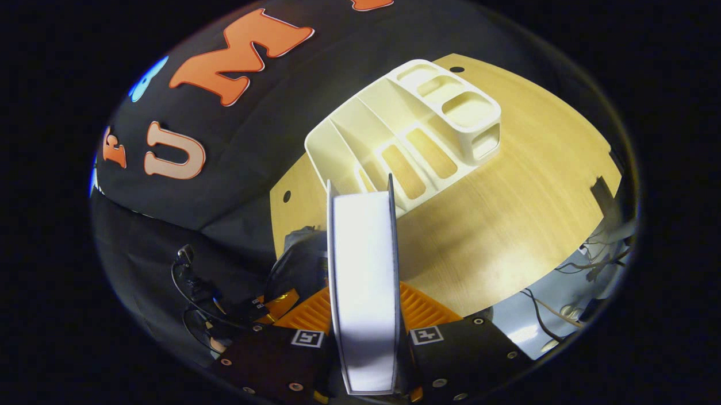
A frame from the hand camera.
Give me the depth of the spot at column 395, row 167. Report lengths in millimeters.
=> 429 millimeters
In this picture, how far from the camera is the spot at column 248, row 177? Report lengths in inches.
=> 26.5 inches
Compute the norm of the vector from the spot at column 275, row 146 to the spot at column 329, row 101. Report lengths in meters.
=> 0.273 meters
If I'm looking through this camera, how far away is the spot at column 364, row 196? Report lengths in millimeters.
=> 120 millimeters
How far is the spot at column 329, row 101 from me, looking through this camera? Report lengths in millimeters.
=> 530 millimeters
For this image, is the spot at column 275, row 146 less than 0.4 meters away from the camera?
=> no
